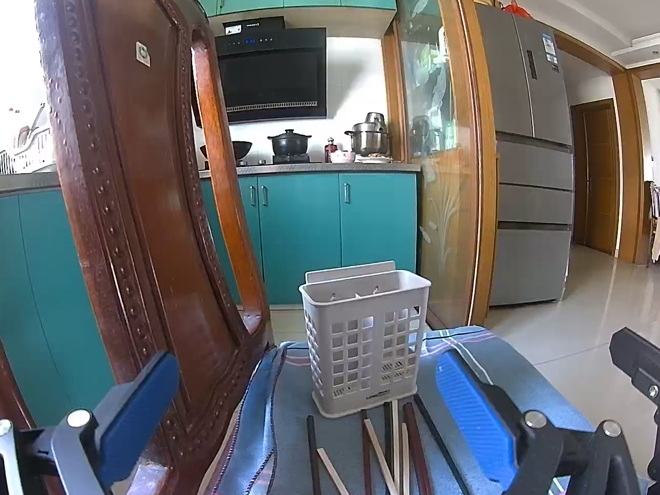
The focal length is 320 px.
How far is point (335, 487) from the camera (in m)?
0.24
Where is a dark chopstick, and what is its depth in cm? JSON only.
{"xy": [418, 402], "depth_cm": 35.3}
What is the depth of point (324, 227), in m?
1.65
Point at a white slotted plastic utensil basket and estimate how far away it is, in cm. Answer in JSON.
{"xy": [364, 313], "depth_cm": 33.1}
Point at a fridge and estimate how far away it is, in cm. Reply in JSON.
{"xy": [536, 185], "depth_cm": 140.9}
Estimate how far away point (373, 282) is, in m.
0.40
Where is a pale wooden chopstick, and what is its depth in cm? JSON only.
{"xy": [326, 462], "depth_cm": 27.5}
